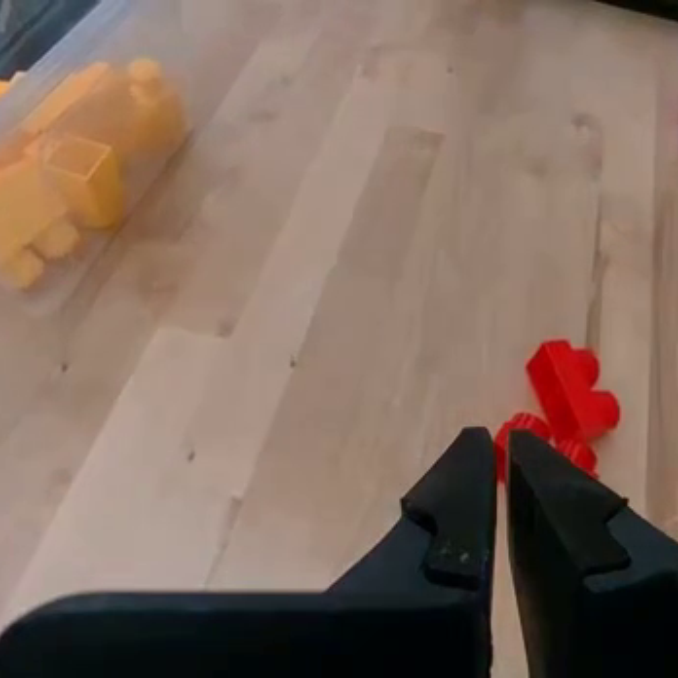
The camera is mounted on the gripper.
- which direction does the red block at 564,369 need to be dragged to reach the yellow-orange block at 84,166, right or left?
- left
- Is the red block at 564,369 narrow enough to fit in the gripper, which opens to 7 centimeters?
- yes
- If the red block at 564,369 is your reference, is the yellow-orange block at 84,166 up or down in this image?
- up
